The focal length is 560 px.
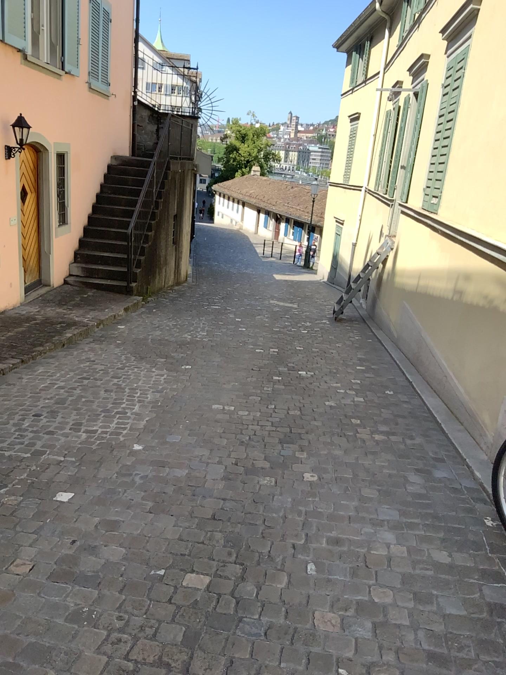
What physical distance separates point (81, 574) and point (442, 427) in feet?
9.22

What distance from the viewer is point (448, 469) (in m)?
3.41

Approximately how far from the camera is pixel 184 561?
2.38 m

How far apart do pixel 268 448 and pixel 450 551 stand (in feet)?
4.34

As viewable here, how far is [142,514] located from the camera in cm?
271

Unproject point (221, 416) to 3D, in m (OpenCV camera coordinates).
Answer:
(-0.24, 0.59, 4.11)

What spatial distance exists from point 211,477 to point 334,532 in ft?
2.63

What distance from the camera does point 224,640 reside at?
1.96 metres

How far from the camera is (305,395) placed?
186 inches

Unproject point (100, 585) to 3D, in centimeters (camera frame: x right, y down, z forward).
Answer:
(-60, 98, 220)

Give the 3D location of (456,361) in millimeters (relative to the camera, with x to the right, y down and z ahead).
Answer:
(1586, 202, 4426)

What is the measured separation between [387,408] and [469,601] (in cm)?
235

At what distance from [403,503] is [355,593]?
0.82 meters

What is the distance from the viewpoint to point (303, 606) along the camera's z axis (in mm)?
2154

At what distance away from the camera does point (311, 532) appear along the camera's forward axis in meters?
2.64

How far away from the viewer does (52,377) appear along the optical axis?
189 inches

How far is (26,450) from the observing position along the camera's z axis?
10.9ft

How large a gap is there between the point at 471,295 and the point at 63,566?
363cm
